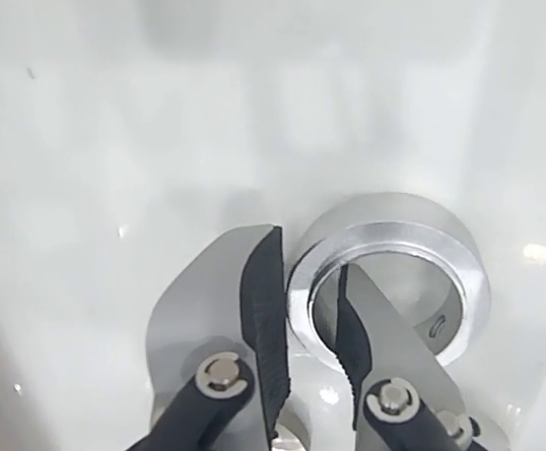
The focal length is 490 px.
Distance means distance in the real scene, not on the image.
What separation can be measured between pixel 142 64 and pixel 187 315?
0.180ft

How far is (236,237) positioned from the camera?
4.61 inches

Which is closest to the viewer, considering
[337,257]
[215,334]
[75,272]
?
[215,334]

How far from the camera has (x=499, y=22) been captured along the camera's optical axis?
0.312 feet

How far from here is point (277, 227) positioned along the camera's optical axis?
0.119m

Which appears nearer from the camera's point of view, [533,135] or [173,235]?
[533,135]

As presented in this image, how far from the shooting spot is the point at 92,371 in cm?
16.1

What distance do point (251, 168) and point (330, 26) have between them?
35 mm

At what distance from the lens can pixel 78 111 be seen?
0.384 ft

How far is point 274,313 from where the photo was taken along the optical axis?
111 mm

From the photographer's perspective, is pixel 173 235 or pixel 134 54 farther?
pixel 173 235

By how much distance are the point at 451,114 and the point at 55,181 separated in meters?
0.097

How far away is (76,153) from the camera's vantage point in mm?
122

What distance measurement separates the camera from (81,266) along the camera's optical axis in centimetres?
14.0

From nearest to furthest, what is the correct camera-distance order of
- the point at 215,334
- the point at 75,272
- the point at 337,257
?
the point at 215,334 → the point at 337,257 → the point at 75,272

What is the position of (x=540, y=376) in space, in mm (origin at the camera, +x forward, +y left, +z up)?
(136, -80, -45)

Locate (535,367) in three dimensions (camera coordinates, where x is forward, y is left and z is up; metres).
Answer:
(0.135, -0.078, -0.042)

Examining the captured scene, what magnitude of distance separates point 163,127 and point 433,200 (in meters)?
0.065

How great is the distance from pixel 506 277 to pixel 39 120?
12.2 centimetres

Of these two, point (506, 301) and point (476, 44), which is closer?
point (476, 44)

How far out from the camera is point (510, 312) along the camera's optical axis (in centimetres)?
12.7

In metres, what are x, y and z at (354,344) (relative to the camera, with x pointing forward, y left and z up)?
(0.107, -0.018, -0.027)

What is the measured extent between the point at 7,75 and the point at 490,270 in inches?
4.89
